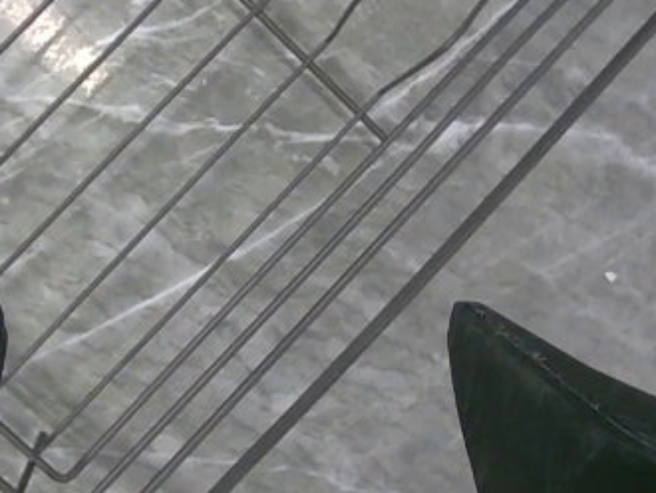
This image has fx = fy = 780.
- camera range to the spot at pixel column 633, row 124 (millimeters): 376
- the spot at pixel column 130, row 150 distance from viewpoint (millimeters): 328
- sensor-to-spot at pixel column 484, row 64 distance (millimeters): 358
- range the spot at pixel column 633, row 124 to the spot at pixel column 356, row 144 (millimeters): 132
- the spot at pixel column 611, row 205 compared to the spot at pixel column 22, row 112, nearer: spot at pixel column 22, row 112
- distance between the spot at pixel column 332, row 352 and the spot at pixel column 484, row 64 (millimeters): 146
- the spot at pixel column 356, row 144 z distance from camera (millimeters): 348
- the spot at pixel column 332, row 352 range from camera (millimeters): 351
